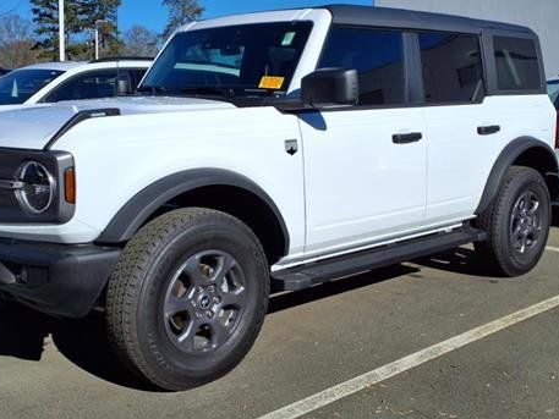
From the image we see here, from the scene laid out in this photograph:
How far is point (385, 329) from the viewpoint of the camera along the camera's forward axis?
4.49m

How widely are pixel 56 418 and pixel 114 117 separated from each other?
1440 millimetres

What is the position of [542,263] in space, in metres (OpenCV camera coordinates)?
(2.30, 0.47, 6.21)

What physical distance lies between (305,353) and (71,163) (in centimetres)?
183

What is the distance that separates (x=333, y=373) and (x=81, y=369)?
1386mm

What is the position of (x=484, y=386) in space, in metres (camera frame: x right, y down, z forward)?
(1.05, 0.90, 3.64)

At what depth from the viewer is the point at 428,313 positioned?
481 cm

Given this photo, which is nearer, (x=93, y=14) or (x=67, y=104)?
(x=67, y=104)

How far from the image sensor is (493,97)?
5281mm

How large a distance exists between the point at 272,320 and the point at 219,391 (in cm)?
109

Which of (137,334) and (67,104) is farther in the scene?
(67,104)

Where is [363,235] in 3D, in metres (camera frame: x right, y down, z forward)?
(0.52, 0.16, 4.36)

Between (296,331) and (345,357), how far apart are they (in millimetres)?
491

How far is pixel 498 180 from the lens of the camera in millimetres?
5233

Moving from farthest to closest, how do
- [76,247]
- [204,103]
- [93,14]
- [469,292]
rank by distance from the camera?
1. [93,14]
2. [469,292]
3. [204,103]
4. [76,247]

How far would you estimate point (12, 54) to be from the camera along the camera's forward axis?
44676 millimetres

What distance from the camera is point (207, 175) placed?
3.43m

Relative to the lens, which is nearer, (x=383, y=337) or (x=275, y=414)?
(x=275, y=414)

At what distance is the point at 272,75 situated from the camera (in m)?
4.15

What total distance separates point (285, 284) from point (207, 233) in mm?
659

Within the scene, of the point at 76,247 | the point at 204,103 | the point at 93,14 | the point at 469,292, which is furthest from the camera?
the point at 93,14

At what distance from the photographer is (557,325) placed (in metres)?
4.57

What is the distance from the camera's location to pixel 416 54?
4738 mm
